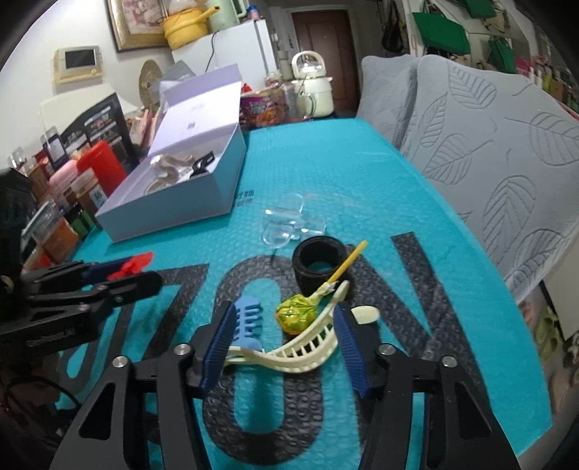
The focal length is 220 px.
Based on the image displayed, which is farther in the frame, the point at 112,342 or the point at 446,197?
the point at 446,197

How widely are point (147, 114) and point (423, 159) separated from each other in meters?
0.715

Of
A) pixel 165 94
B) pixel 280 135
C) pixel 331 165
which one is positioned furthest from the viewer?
pixel 165 94

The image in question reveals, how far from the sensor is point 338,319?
0.110m

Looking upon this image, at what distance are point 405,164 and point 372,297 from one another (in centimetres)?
21.4

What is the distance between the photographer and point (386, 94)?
1.877 ft

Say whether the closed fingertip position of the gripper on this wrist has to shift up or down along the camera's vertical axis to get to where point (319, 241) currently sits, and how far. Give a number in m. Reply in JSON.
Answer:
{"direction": "up", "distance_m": 0.040}

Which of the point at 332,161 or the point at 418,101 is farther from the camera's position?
the point at 418,101

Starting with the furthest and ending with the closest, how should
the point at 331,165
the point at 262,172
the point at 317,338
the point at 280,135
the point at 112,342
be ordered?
the point at 280,135 → the point at 262,172 → the point at 331,165 → the point at 112,342 → the point at 317,338

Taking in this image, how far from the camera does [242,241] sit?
225 millimetres

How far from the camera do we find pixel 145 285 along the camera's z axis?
5.23 inches

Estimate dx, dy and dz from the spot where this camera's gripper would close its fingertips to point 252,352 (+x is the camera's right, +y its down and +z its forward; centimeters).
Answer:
(-2.1, 2.9, -0.2)

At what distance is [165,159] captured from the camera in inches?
13.63

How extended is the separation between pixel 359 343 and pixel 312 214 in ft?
0.549

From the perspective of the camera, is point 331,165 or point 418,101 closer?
point 331,165

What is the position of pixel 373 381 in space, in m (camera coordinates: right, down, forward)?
(0.031, 0.047, 0.062)

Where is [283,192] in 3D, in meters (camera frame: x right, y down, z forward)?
(-0.001, -0.068, 0.273)

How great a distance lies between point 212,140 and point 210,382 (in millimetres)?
440

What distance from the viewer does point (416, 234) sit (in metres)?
0.184

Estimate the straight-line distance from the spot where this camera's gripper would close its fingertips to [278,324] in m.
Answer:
0.034

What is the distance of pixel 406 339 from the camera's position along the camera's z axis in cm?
12.5

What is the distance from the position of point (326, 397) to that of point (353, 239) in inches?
5.44

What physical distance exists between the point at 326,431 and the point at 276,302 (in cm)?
10.3

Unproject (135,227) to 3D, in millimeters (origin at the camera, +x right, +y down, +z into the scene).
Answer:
(-217, -27, 273)

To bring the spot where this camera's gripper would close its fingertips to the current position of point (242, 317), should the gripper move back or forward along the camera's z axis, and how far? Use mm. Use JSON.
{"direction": "forward", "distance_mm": 28}

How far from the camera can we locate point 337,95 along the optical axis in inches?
122.55

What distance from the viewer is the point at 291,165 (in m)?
0.325
